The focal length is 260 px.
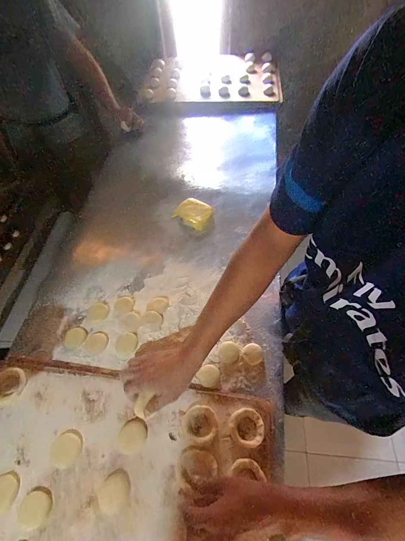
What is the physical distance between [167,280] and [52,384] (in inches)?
13.27

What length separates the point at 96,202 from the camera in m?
0.84

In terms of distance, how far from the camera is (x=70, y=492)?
456 mm

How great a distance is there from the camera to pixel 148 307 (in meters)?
0.64

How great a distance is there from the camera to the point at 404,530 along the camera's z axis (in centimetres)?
31.4

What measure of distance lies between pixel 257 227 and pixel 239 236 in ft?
1.00

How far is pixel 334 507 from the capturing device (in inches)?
13.98

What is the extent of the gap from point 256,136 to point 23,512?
124.8cm

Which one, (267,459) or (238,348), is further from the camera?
(238,348)

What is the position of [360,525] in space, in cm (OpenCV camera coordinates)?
(20.1, 32.3, 33.3)

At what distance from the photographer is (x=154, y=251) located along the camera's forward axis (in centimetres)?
76.0

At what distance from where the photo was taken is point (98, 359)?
0.59 metres

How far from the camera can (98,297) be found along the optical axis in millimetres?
674

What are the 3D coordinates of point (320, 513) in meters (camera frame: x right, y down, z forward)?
(0.159, 0.328, 0.356)

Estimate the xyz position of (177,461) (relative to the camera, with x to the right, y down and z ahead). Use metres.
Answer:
(-0.046, 0.345, 0.475)

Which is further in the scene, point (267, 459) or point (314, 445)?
point (314, 445)

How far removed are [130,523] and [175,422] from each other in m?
0.16

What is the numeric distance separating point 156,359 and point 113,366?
0.14 m

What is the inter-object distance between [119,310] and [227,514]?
43.8 centimetres

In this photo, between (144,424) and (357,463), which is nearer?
(144,424)

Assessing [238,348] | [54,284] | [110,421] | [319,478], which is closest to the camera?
[110,421]

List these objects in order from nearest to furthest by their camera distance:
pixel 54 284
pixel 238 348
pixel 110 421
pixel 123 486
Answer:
pixel 123 486 < pixel 110 421 < pixel 238 348 < pixel 54 284

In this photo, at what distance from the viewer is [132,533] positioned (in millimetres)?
426
